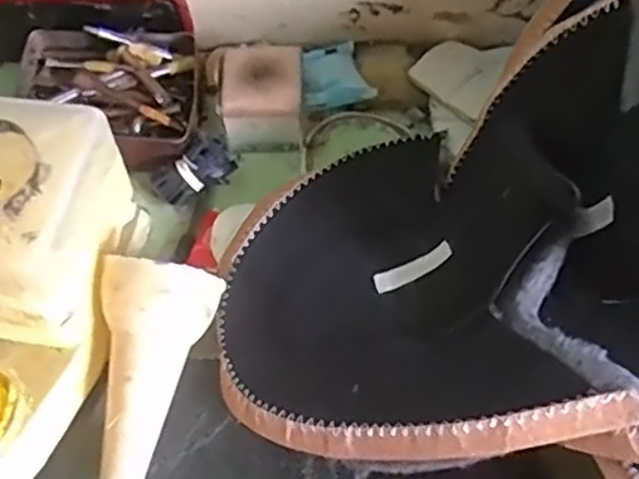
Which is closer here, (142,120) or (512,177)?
(512,177)

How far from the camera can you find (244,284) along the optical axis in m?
0.435

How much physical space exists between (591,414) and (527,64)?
0.652 feet

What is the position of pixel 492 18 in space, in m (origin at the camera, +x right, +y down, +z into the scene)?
(0.125, -0.160, 0.520)

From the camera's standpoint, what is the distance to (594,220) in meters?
0.364

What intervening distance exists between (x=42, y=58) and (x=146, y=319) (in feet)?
0.814

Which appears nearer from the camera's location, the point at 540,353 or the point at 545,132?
the point at 540,353

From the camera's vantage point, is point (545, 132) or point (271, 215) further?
point (271, 215)

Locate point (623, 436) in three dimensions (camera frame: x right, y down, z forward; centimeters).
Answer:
(13.7, 8.9, 32.8)

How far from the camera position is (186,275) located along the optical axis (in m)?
0.399

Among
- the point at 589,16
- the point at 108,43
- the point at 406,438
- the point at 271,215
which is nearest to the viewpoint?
the point at 406,438

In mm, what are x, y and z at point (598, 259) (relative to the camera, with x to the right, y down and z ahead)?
(138, 10, 359)

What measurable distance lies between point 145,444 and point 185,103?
0.235 metres

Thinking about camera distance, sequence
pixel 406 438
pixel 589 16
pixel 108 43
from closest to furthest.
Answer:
pixel 406 438 → pixel 589 16 → pixel 108 43

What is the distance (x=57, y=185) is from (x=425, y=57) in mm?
293

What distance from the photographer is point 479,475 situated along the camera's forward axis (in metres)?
0.398

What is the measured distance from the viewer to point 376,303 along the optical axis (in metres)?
0.407

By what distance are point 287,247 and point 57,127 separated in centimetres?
15.3

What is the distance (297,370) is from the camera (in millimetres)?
397

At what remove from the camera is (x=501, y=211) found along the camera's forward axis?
38.5cm

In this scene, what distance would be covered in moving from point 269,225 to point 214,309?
0.070 m

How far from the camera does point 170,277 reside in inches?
15.50

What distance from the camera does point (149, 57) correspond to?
507 millimetres
